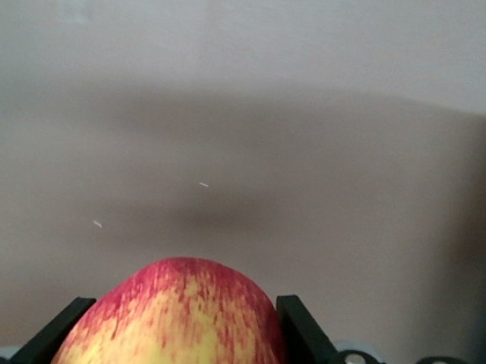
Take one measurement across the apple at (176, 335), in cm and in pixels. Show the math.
Physical size: about 5.7 cm
Opposite edges: (68, 335), (281, 335)
Size in pixels = 281 - 68 = 213 px
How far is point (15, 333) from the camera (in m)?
0.373
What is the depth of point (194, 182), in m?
0.347
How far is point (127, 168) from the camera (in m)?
0.343
